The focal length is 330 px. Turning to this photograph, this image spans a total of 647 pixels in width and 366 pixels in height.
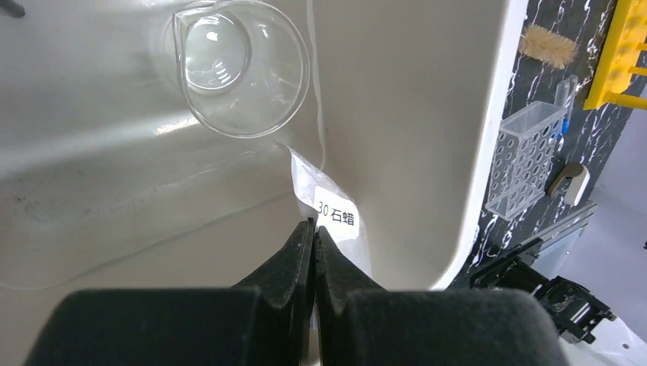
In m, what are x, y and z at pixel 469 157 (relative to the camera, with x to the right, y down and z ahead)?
(0.055, -0.011, 0.120)

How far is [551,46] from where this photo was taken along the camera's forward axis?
1.076ft

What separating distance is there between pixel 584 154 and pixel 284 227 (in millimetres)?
595

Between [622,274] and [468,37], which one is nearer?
[468,37]

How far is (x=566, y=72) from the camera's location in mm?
402

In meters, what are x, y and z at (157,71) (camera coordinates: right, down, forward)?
(-0.088, -0.064, 0.181)

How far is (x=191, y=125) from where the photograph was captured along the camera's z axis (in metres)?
0.203

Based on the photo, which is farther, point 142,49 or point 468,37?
point 142,49

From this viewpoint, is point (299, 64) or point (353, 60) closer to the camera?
point (353, 60)

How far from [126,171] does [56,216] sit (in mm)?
45

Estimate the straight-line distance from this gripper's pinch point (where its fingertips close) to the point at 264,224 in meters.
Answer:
0.057

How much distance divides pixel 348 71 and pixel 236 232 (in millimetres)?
110

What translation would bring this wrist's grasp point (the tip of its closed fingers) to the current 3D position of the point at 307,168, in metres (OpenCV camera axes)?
(-0.002, -0.026, 0.005)

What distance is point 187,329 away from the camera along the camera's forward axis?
0.101ft

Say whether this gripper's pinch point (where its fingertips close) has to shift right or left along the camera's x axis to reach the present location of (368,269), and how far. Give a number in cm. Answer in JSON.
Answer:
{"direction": "right", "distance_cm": 2.7}

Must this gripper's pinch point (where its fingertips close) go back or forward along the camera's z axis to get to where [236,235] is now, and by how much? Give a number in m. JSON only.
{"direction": "forward", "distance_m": 0.043}

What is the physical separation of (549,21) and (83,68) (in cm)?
41.5

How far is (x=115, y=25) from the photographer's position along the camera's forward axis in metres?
0.163

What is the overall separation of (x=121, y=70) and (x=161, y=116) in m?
0.031

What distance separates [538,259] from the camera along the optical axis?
2.215 ft

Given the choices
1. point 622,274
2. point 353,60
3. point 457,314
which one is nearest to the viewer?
point 457,314

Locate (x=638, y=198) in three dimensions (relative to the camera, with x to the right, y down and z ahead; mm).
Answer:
(619, 24, 628)

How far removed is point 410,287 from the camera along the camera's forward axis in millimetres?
153

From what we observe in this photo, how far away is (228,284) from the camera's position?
0.167m

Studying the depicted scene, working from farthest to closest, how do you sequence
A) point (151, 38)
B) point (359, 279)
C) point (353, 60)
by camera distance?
1. point (151, 38)
2. point (353, 60)
3. point (359, 279)

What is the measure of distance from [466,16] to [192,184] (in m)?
0.179

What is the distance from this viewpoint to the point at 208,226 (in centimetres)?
20.1
